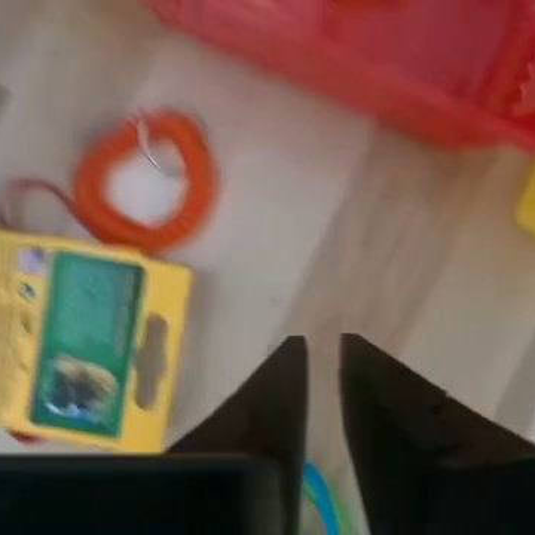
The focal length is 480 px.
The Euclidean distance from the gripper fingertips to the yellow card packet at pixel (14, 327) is 0.12 m.
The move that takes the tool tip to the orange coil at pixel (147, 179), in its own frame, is 0.06 m left, 0.03 m up and 0.09 m forward.
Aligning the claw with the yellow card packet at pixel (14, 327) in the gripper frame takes 0.10 m left and 0.02 m down.
